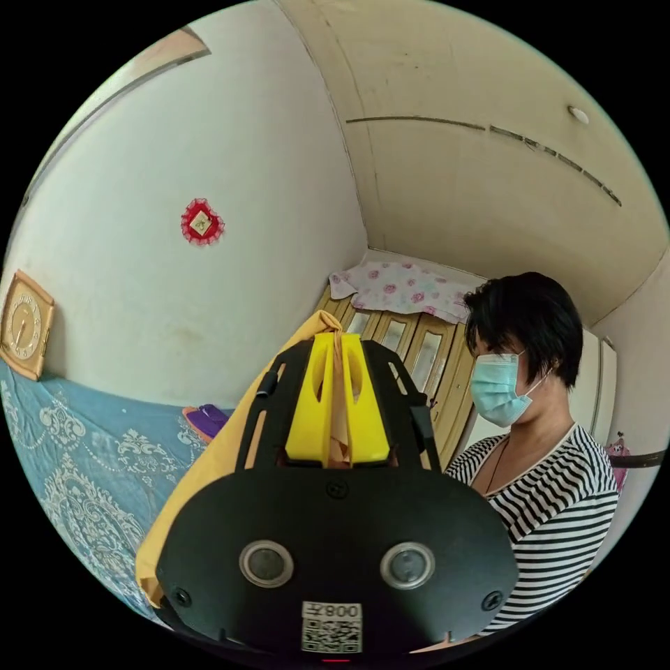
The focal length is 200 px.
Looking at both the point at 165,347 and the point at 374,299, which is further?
the point at 374,299

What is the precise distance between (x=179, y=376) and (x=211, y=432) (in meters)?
0.407

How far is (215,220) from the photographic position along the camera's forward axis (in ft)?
2.849

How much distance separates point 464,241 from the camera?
1592 mm

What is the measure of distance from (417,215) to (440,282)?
751 mm

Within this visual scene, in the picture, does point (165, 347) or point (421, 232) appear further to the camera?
point (421, 232)

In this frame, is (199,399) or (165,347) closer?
(165,347)

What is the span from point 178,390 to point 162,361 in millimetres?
227

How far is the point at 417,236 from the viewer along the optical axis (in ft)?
6.184

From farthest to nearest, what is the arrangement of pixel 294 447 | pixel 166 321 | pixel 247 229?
1. pixel 247 229
2. pixel 166 321
3. pixel 294 447

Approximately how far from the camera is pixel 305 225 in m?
1.481

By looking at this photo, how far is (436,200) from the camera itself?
1396 mm

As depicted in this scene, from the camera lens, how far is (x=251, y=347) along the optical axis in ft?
4.698

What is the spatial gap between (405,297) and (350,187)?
4.627ft

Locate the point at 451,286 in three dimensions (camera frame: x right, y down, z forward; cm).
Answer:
(103.1, -48.8, 154.7)

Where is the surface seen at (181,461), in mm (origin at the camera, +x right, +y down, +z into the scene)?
(-655, 507, 574)

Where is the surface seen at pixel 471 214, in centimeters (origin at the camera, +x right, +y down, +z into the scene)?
(121.8, -114.2, 130.6)

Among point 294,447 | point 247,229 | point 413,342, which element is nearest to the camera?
point 294,447

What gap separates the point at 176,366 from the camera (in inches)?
36.35

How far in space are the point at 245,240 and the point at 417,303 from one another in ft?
4.573

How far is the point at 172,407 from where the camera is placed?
3.000ft

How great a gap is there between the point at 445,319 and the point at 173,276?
1830mm

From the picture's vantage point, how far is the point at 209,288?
0.999 m
